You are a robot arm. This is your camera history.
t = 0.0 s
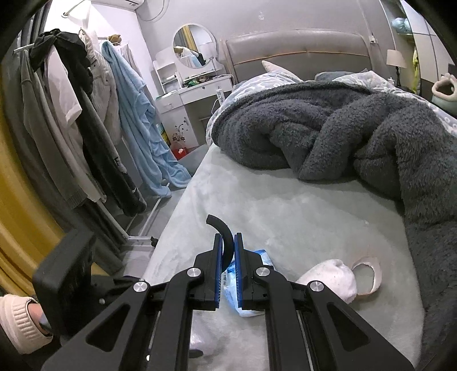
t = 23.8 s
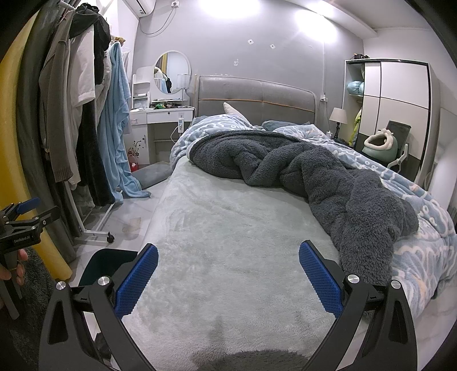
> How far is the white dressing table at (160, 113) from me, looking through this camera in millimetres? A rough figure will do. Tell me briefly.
1537mm, roughly.
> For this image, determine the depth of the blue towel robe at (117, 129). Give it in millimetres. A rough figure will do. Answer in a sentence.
The camera is 996mm from the blue towel robe at (117, 129).
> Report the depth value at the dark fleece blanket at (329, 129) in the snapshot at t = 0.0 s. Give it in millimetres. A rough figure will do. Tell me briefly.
Roughly 242mm.
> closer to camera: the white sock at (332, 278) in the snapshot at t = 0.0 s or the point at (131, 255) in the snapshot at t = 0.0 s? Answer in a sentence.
It looks like the white sock at (332, 278) in the snapshot at t = 0.0 s is nearer.
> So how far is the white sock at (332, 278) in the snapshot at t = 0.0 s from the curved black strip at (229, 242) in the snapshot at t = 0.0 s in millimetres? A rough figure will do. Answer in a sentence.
They're about 93mm apart.
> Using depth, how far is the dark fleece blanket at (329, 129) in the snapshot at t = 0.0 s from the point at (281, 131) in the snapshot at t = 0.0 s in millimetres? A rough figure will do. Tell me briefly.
Somewhere around 87mm.
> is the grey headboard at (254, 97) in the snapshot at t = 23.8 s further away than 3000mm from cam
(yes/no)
no
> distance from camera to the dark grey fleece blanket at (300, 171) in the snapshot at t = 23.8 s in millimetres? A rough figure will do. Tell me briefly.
Depth: 482mm.
